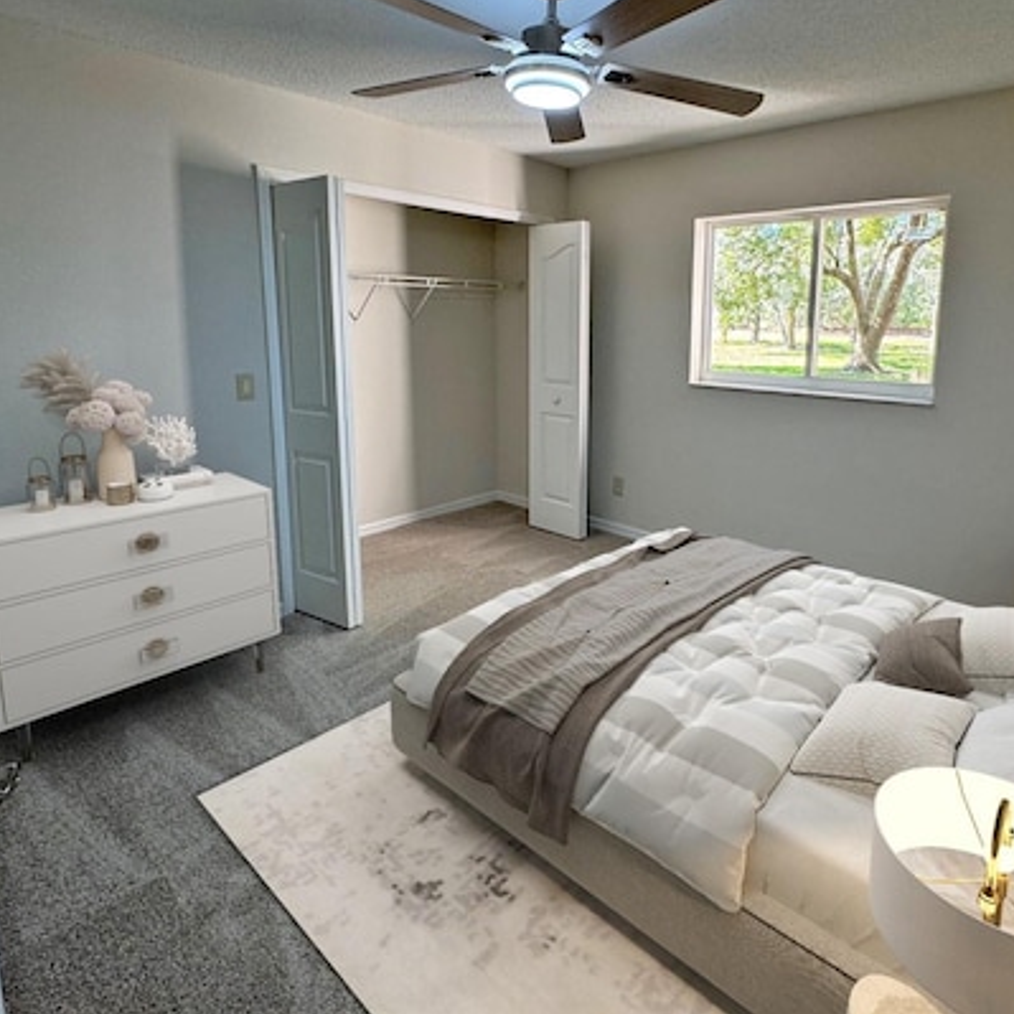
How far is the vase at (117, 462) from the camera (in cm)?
245.7
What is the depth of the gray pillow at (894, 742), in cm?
150.1
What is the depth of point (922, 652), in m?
1.808
